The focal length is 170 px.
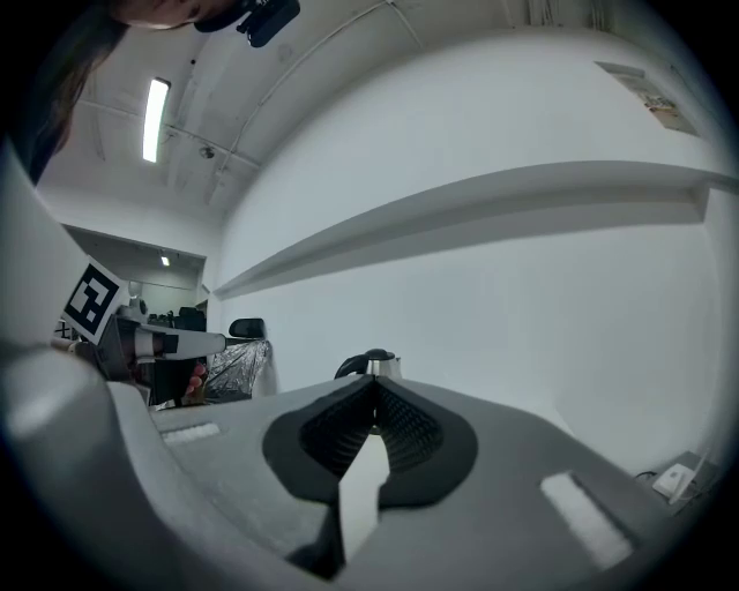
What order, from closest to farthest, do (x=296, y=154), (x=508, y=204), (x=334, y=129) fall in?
(x=508, y=204)
(x=334, y=129)
(x=296, y=154)

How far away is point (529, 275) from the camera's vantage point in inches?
15.29

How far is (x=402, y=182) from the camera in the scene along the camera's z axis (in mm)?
481

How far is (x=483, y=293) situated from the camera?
460mm

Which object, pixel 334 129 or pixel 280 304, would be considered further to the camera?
pixel 280 304

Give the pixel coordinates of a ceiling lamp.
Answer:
[156,119]

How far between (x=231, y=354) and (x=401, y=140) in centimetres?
163.2

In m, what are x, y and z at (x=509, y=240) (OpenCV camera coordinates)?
(0.403, -0.143, 0.428)

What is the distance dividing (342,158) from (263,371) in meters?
1.428

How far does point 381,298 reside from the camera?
657 mm

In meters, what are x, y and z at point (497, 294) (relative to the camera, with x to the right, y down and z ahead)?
(0.354, 0.017, 0.437)

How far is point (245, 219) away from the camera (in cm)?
149.0

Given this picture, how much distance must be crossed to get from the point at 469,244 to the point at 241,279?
1.895 m

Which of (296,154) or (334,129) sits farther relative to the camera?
(296,154)

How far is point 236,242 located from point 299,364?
1.563 meters

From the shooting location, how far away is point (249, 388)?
882 millimetres

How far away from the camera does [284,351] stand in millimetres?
1027

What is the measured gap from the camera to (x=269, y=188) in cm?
121.1
